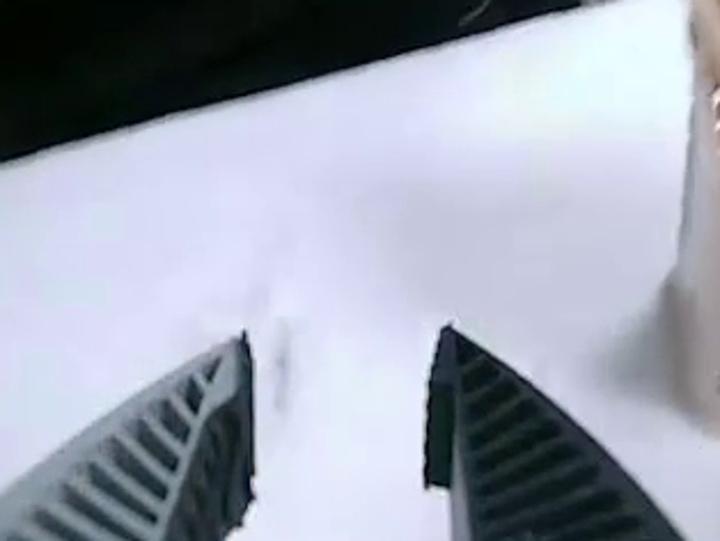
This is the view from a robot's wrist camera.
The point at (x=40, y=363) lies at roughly 0.403 m from the camera.
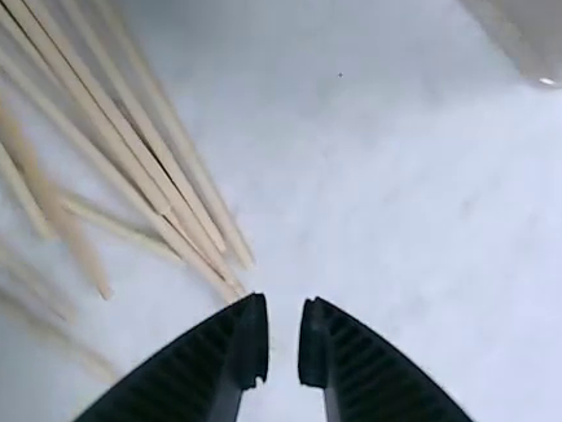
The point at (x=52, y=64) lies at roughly 0.221 m from the camera.
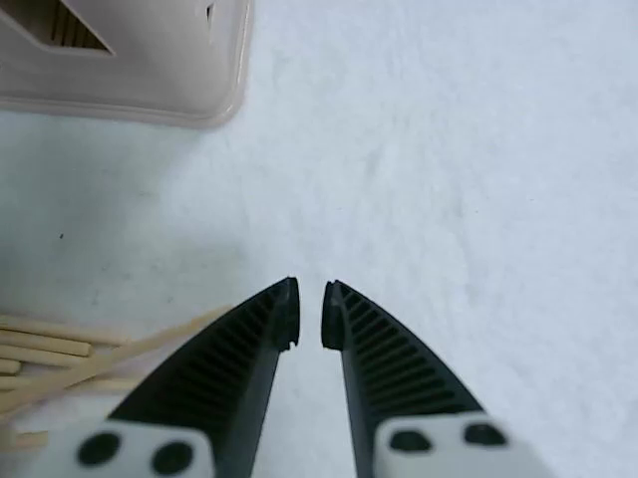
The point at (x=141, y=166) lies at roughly 0.191 m from the camera.
